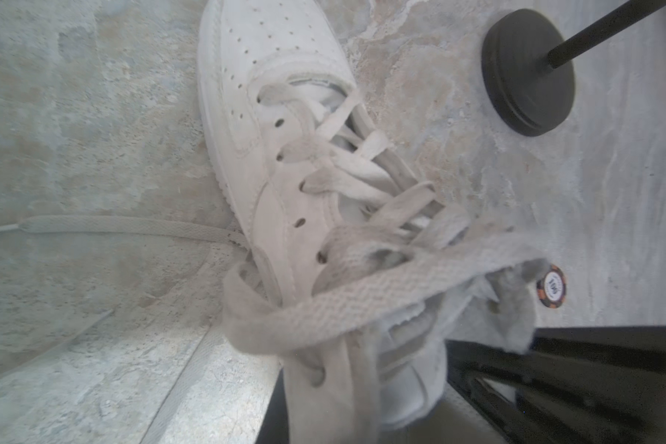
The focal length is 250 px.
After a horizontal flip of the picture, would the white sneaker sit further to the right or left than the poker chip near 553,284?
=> right
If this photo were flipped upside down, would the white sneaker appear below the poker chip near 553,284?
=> yes
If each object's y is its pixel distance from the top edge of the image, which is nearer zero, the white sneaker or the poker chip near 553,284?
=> the white sneaker
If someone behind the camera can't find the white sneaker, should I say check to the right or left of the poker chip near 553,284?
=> left
